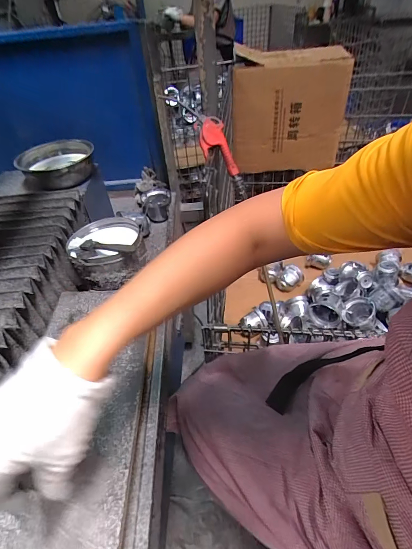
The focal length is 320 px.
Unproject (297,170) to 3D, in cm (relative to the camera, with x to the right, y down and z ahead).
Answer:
(44.2, -50.1, 152.5)

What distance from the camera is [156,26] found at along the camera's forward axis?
2.084m

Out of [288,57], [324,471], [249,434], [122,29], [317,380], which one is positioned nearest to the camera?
[324,471]

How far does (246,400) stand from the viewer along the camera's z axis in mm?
514

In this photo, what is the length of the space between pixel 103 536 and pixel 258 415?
254 mm

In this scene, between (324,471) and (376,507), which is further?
(324,471)

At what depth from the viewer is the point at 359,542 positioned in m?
0.362

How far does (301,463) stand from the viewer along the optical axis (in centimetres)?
42.9

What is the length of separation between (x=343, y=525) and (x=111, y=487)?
0.277m

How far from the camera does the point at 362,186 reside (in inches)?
10.11

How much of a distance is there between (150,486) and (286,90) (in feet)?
4.297

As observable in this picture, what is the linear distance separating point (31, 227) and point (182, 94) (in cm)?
141.1

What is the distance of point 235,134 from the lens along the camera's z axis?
4.146 ft

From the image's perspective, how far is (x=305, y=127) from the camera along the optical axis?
128.0cm

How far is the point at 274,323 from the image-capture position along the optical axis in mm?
1023

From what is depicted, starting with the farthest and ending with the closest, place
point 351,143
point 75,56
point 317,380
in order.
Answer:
point 351,143 > point 75,56 > point 317,380

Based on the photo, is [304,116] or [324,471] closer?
[324,471]

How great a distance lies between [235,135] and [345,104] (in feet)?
1.459

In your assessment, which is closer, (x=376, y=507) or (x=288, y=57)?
(x=376, y=507)

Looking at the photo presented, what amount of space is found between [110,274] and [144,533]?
1.363 ft

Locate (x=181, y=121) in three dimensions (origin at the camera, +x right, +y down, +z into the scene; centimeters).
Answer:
(-14.3, -88.2, 182.2)

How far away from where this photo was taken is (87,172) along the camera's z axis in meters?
0.815

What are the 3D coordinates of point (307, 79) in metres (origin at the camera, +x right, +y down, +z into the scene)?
(0.379, -0.731, 1.181)
